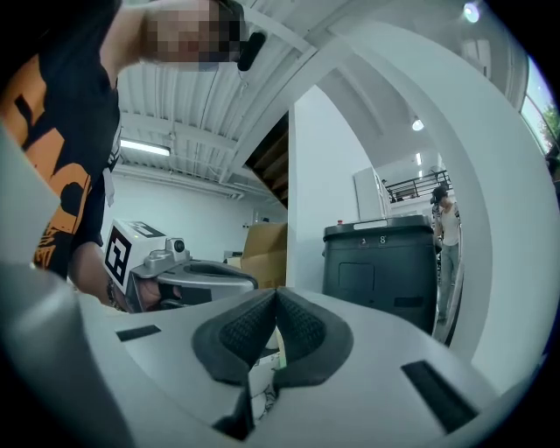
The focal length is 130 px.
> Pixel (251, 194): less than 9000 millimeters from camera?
yes
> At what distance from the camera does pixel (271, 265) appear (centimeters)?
Pixel (271, 265) sits about 95.1 centimeters away.
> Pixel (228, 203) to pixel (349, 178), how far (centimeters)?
They're about 340.1 centimeters apart.
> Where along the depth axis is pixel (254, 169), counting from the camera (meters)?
Approximately 2.650 meters.
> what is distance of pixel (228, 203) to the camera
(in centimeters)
Close to 389.0 centimeters.
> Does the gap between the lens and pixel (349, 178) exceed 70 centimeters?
yes
